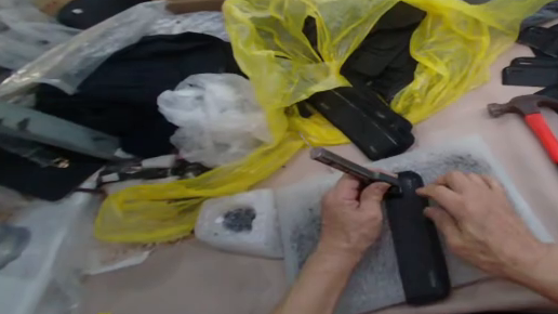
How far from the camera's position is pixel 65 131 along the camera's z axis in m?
0.581

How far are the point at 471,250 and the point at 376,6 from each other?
424mm

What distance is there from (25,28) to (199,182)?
0.627 meters

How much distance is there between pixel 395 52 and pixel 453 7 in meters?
0.135

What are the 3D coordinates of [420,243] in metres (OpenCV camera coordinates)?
(0.162, 0.133, 0.406)

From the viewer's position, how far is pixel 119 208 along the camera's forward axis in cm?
58.1

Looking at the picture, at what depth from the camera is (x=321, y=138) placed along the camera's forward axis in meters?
0.551

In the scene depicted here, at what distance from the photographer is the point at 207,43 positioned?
2.028 ft

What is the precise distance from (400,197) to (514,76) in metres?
0.326

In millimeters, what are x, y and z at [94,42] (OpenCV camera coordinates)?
(-281, -241, 590)

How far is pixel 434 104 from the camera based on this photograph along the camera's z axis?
0.477 meters

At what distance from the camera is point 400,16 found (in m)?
0.510

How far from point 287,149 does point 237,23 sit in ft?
0.894

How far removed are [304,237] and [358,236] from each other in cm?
10.5

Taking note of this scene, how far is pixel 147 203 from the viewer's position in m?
0.587

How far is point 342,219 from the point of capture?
0.392 m

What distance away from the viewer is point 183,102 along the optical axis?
1.753 feet

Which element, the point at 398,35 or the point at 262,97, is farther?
the point at 398,35

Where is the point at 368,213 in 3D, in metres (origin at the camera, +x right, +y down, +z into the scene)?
(0.097, 0.080, 0.386)
